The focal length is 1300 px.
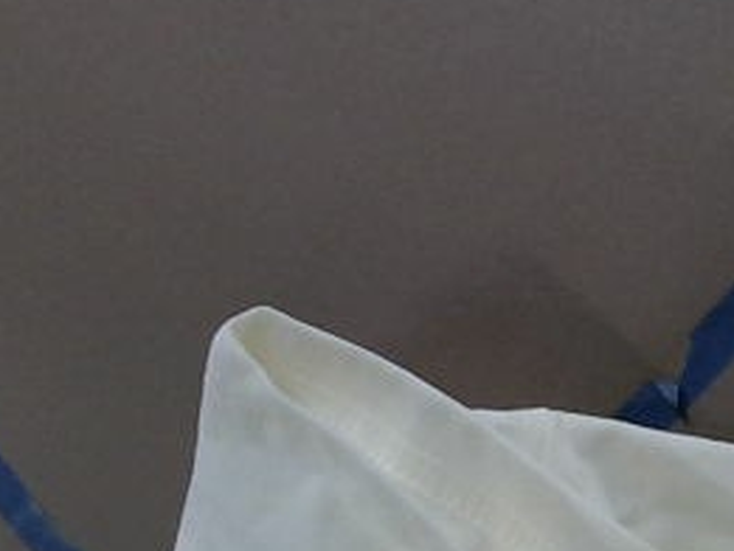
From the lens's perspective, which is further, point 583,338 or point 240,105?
point 240,105

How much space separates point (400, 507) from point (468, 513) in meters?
0.014

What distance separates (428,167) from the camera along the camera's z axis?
28.3cm

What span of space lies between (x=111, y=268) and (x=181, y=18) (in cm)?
6.1

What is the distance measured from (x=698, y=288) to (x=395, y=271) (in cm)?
6.6

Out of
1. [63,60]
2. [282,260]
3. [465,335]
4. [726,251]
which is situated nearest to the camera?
[726,251]

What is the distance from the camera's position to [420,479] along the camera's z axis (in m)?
0.258

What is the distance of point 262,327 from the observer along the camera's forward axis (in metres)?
0.271

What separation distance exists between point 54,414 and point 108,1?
100 mm

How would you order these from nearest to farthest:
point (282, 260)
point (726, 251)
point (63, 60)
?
1. point (726, 251)
2. point (282, 260)
3. point (63, 60)

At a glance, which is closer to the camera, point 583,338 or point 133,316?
point 583,338

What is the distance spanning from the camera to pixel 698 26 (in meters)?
0.261

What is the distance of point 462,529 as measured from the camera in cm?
25.6

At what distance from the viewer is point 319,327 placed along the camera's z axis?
11.40 inches

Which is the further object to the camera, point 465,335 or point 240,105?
point 240,105

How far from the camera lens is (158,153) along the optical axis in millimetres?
313

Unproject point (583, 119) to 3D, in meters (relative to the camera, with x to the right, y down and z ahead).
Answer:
(0.045, -0.032, 0.269)

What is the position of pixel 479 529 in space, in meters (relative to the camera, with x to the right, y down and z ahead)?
(0.022, 0.051, 0.256)

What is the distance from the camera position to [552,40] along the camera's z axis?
0.899 feet

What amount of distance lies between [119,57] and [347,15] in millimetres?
61

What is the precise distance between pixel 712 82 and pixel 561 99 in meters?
0.032

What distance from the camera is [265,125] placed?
0.301m

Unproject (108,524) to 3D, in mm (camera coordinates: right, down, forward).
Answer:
(-60, 58, 307)
